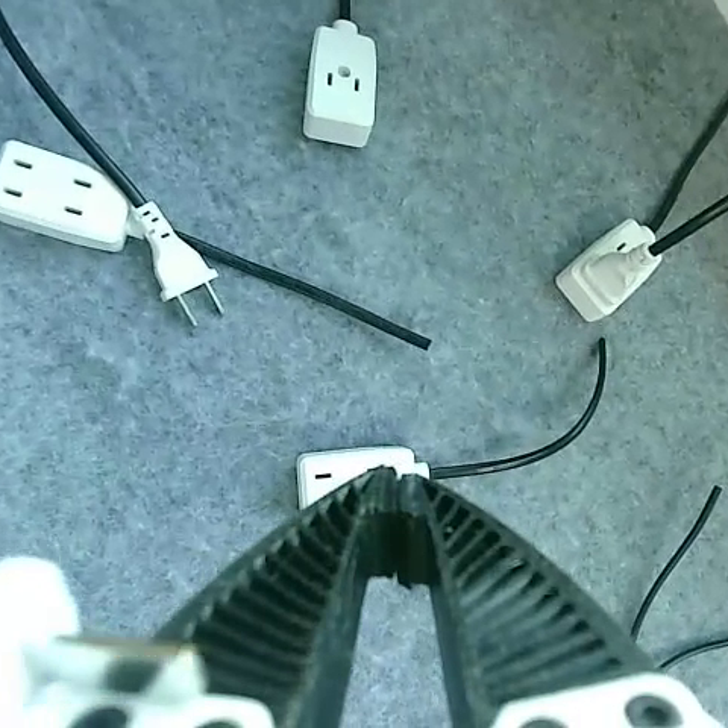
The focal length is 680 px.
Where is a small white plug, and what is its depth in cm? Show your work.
Location: (615, 266)
Opposite edges: (573, 304), (653, 232)
Apparent size = √((653 − 573)² + (304 − 232)²) = 108 px
True size ≈ 6.0 cm
Distance = focal length × true size / apparent size = 680 × 6.0 / 108 = 37.8 cm
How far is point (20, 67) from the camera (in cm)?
29.7
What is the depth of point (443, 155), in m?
0.367
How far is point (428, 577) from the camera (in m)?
0.114
